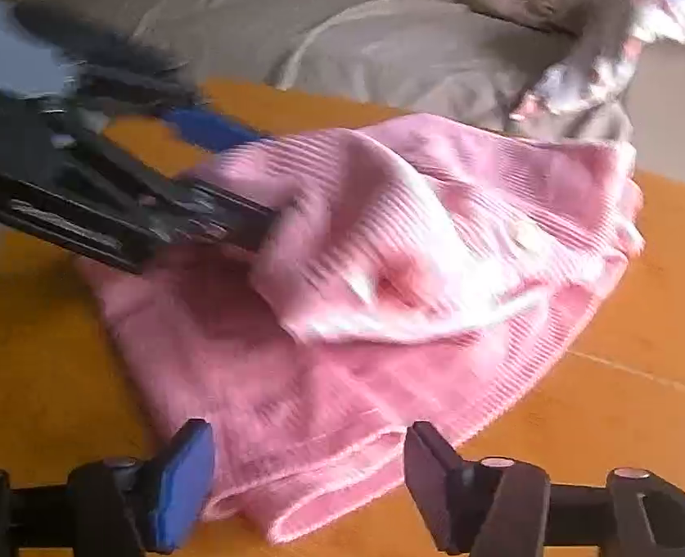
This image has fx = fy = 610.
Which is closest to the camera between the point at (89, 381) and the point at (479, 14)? the point at (89, 381)
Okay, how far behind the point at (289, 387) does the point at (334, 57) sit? 0.900 metres
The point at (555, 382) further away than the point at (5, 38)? yes
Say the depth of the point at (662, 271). 0.343 metres
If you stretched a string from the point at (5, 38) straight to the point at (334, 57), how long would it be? 1.003 metres
